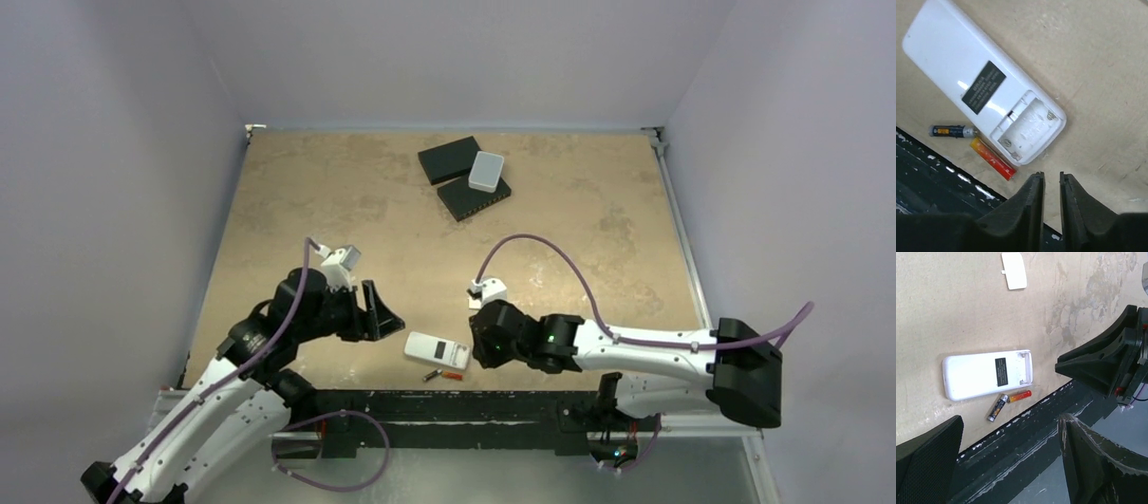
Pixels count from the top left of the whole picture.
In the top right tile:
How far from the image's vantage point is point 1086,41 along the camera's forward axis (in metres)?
0.173

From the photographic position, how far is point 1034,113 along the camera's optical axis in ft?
0.592

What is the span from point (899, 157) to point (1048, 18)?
0.178 m

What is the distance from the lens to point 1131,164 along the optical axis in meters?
0.177

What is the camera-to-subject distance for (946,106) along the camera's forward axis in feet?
0.737

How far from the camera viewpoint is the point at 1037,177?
13.6 cm

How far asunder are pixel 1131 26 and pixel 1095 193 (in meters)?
0.120

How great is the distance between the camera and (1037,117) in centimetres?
18.0

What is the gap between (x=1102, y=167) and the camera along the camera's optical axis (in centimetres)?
18.5

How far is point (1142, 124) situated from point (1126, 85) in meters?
0.029

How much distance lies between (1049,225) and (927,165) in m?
0.119

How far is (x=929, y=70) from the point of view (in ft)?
0.664

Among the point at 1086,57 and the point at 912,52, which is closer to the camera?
the point at 1086,57

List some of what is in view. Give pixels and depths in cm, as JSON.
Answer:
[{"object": "red-orange battery", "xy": [992, 159], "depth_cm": 20.7}, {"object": "dark battery", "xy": [950, 131], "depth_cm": 21.6}]

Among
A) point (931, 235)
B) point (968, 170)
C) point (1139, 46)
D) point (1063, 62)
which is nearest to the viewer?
point (931, 235)

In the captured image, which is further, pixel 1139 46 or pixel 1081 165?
pixel 1081 165

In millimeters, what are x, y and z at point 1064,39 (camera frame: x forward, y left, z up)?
(179, -30, 60)

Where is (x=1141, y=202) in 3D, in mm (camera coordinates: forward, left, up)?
(179, -87, -56)
